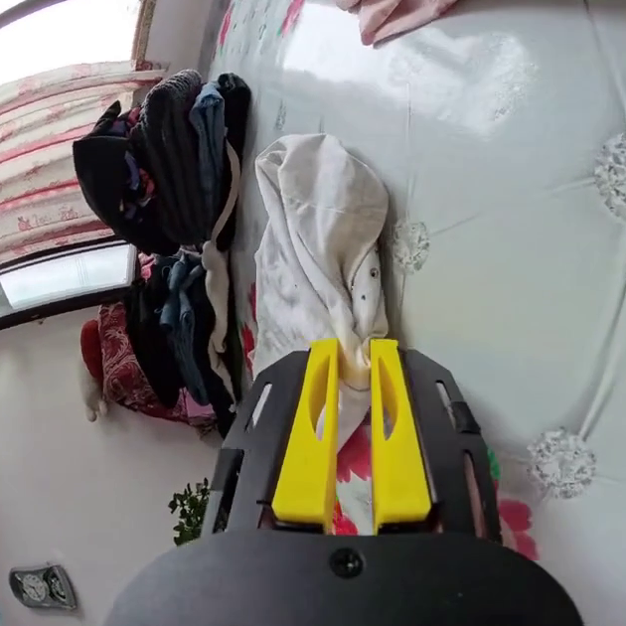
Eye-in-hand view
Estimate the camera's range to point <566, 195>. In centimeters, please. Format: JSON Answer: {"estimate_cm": 8.2}
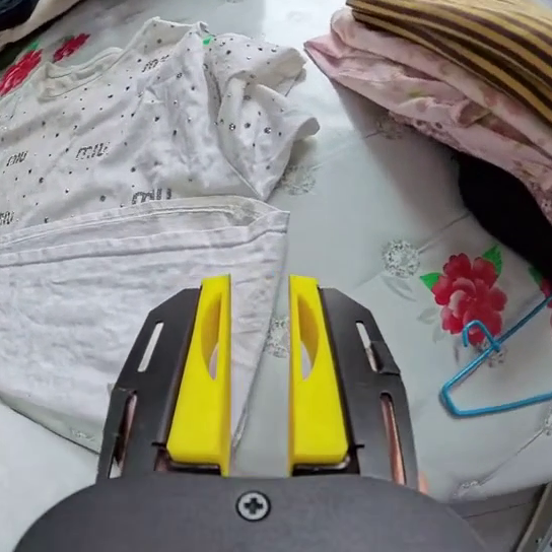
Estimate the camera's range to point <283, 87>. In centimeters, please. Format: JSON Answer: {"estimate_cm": 30.7}
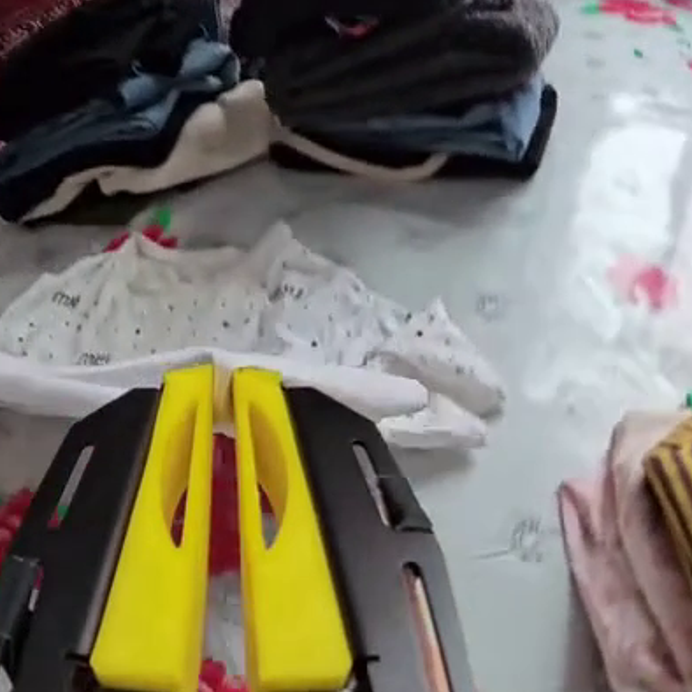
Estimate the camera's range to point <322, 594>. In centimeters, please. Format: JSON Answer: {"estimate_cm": 6.8}
